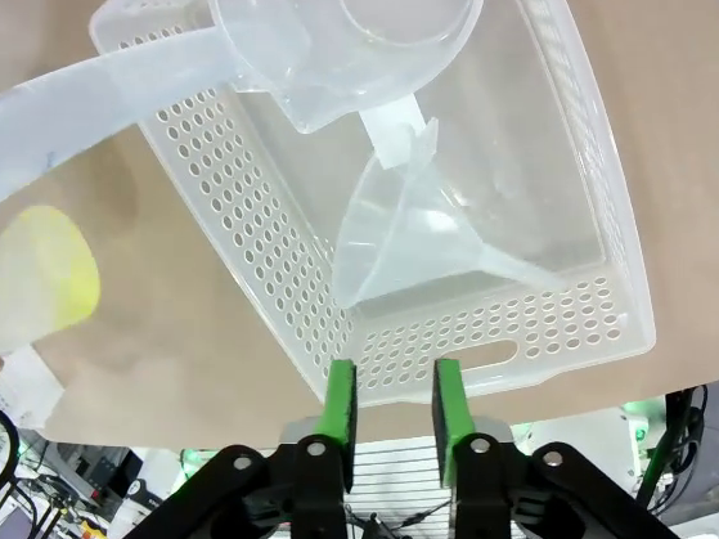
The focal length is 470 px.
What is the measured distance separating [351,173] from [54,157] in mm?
192

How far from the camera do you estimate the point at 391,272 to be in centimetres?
32.7

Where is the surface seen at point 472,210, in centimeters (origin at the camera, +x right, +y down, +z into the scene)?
(7.1, -3.7, 28.5)

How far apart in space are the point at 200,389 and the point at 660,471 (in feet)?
1.809

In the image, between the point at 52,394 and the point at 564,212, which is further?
the point at 52,394

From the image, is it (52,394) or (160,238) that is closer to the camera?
(160,238)

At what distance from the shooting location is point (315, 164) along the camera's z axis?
298 millimetres

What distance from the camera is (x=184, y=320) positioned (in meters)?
0.423

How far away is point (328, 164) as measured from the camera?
0.969 ft

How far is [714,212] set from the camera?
235 mm

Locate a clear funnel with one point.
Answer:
[412, 224]

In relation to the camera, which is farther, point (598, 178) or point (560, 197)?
point (560, 197)

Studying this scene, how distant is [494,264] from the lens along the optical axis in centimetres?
30.1

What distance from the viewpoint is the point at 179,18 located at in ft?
0.822

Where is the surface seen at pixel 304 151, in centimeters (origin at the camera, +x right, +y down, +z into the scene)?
(-3.6, -7.6, 29.5)

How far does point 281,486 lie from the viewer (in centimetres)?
9.9

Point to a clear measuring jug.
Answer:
[355,26]

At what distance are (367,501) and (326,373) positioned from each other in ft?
1.943

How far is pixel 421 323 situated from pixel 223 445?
13.81 inches
